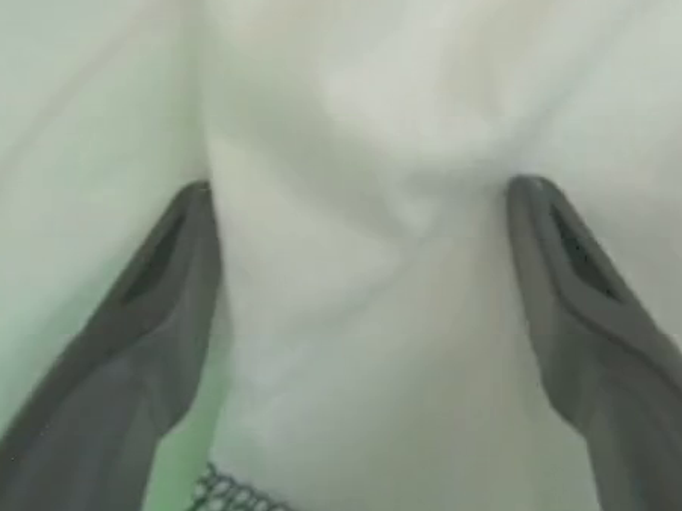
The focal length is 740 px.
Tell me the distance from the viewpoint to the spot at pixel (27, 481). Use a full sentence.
The spot at pixel (27, 481) appears at a camera distance of 6.7 cm.

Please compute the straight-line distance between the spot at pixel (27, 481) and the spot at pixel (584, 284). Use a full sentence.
distance from the spot at pixel (27, 481) to the spot at pixel (584, 284) is roughly 6.4 cm

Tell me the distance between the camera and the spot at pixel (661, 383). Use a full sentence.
The z-distance from the camera to the spot at pixel (661, 383) is 8.1 cm.

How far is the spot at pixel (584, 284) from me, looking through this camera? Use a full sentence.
Relative to the camera, the spot at pixel (584, 284) sits at a depth of 9.2 cm.

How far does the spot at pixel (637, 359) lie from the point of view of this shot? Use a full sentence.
From the viewpoint of this photo, the spot at pixel (637, 359) is 8.4 cm away.

